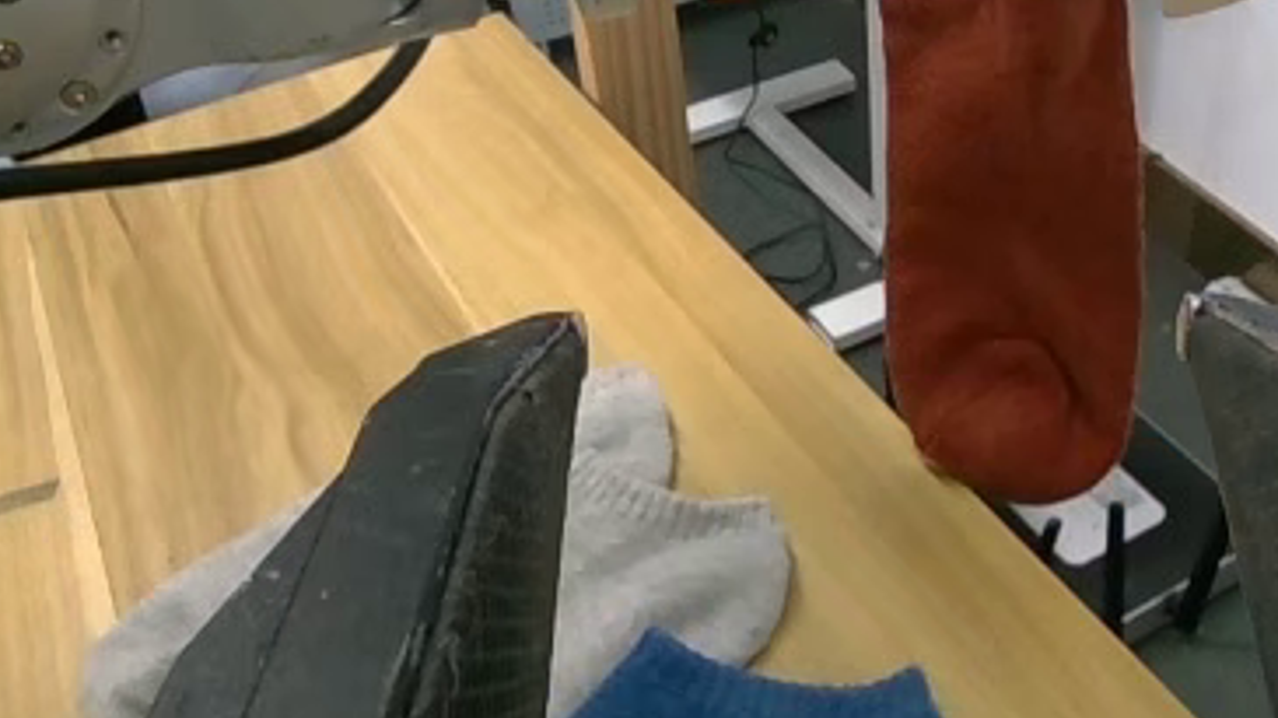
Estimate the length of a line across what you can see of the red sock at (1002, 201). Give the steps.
Actual span ≈ 6.7 cm
Endpoints: (890, 203), (1138, 199)
Apparent span = √((1138 − 890)² + (203 − 199)²) = 248 px
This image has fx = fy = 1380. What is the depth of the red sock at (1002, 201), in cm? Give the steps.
Distance from the camera = focal length × actual span ÷ apparent span = 1380 × 6.7 ÷ 248 = 37.3 cm
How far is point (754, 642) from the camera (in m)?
0.372
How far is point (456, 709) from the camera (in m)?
0.066
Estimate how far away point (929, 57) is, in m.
0.356
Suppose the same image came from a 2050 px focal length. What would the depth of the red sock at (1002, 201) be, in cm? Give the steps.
Distance from the camera = focal length × actual span ÷ apparent span = 2050 × 6.7 ÷ 248 = 55.4 cm
